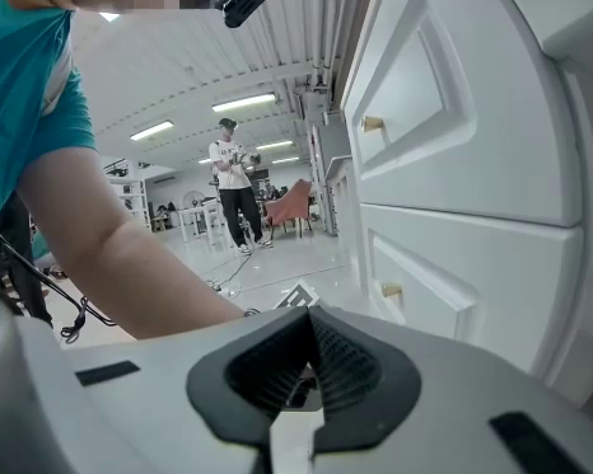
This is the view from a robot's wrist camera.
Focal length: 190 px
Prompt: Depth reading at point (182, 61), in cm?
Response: 201 centimetres

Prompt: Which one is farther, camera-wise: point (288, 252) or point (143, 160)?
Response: point (143, 160)

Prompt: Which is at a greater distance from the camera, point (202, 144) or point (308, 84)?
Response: point (202, 144)

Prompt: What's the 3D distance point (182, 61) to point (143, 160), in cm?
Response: 348 centimetres

